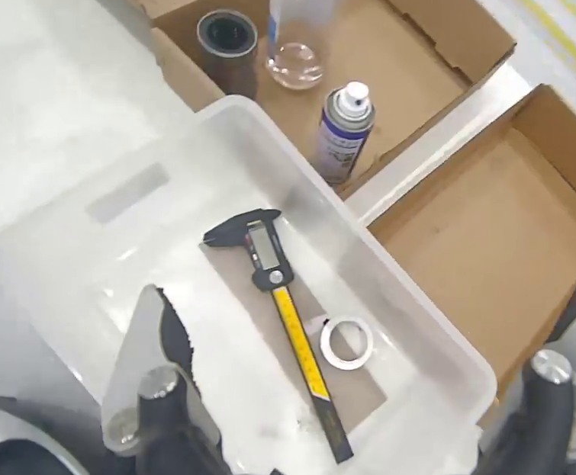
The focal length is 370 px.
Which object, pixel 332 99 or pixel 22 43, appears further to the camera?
pixel 22 43

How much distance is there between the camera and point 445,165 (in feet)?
1.147

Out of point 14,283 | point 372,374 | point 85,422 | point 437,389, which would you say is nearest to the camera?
point 14,283

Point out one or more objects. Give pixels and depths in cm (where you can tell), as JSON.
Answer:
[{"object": "digital caliper", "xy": [290, 313], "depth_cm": 32.4}, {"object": "clear bin", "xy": [101, 239]}, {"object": "small metal ring", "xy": [326, 343]}]

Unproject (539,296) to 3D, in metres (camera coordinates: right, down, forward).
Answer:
(0.280, 0.064, 0.361)

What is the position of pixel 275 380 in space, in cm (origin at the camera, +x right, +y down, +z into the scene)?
(-1.1, 12.4, 31.4)

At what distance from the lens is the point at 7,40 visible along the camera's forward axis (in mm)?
399

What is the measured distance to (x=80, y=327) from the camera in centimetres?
31.8

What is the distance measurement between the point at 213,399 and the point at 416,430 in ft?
0.552

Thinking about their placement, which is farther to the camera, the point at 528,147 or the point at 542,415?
the point at 528,147

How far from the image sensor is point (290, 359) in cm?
32.1

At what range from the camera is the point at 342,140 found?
0.305 m

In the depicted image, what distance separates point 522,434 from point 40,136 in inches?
16.80

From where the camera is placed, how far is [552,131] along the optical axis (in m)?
0.400

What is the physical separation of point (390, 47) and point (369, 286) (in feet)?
1.038

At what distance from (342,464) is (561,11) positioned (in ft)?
8.399

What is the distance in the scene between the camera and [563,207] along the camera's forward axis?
402mm

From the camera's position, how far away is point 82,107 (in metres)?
0.382
